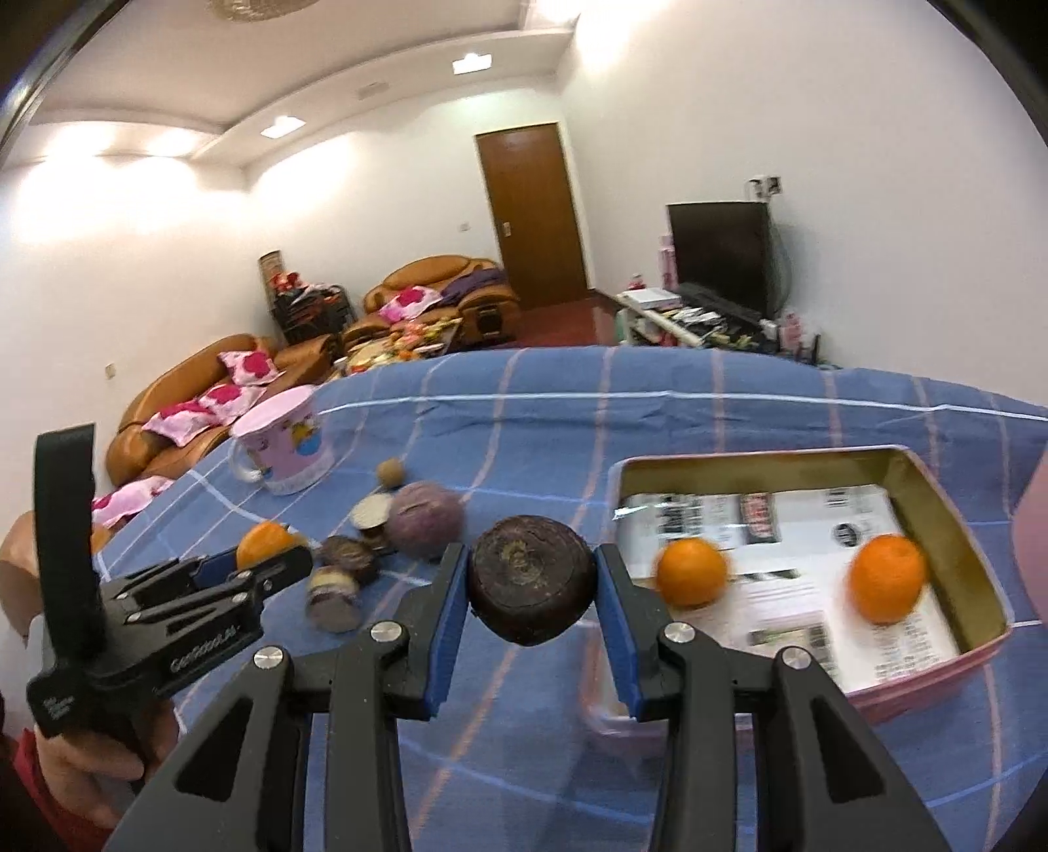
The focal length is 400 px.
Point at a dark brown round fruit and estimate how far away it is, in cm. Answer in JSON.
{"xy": [532, 580], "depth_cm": 10.5}
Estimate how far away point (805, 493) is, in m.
0.212
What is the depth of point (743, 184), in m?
1.244
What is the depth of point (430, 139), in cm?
315.8
